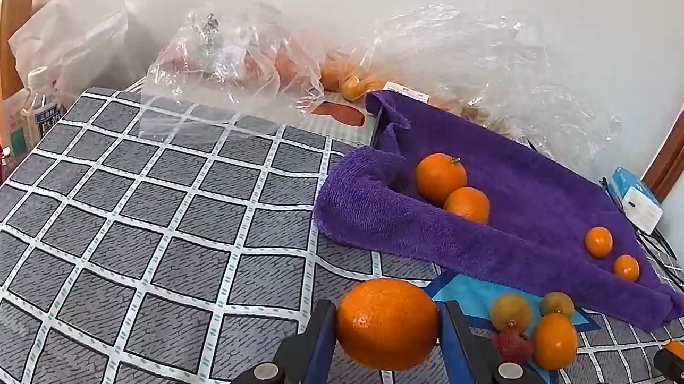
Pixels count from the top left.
**check: width of the large orange near (387, 321) < 2 cm? Yes or no?**
no

**Need depth of the large orange near (387, 321) from the camera. Answer in centimetres.**
10.3

**distance camera the purple towel near (370, 205)
Answer in centimetres.**
18.8

**How far off is the grey checked bedsheet near (127, 263) from whoever took this picture in centimetres?**
12.8

